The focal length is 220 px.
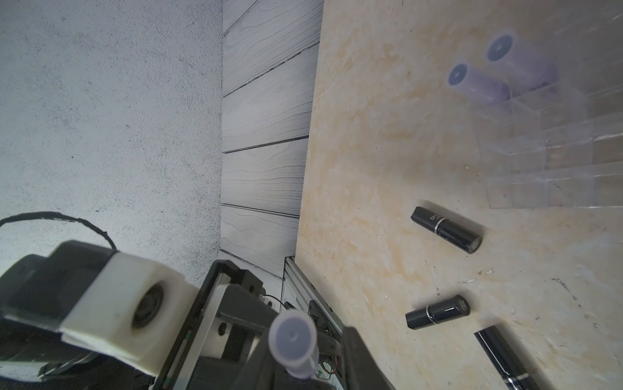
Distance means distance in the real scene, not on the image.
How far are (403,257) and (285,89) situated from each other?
1.606 ft

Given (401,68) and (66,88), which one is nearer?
(401,68)

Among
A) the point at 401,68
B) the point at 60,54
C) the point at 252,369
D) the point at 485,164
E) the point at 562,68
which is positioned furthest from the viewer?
the point at 60,54

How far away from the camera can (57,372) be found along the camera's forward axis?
6.12 inches

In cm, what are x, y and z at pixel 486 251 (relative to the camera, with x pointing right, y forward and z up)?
(17.8, 21.7, -4.0)

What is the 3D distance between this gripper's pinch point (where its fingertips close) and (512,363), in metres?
0.213

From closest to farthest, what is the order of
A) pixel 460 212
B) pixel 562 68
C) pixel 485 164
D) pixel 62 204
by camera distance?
pixel 562 68, pixel 485 164, pixel 460 212, pixel 62 204

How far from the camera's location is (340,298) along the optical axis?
1.444 ft

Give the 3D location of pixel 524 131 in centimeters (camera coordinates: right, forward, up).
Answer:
(19.1, 19.2, 6.3)

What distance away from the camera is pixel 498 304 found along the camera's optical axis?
0.208 metres

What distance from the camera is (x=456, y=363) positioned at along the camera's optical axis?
242 mm

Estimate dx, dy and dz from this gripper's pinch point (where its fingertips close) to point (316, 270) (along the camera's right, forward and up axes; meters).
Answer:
(0.019, 0.438, -0.091)

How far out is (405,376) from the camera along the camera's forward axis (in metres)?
0.302

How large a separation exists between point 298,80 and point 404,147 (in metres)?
0.399

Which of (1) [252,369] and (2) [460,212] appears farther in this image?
(2) [460,212]

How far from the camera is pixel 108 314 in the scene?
0.248ft

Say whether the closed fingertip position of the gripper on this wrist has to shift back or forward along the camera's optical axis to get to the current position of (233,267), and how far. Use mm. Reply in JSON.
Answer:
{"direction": "forward", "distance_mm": 67}

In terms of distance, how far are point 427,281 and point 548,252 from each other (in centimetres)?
11.9

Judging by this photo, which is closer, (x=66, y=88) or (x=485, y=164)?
(x=485, y=164)

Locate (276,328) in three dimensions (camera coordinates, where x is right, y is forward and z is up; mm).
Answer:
(-10, 70, -36)

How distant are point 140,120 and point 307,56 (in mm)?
432

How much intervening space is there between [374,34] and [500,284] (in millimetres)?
381

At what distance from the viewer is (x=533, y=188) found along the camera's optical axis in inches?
7.35

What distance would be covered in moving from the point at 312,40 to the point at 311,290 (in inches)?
23.46

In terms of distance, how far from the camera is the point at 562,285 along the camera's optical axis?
17.1 cm

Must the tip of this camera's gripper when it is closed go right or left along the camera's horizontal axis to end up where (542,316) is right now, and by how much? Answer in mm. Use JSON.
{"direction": "right", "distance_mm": 195}

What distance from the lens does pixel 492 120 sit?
0.214m
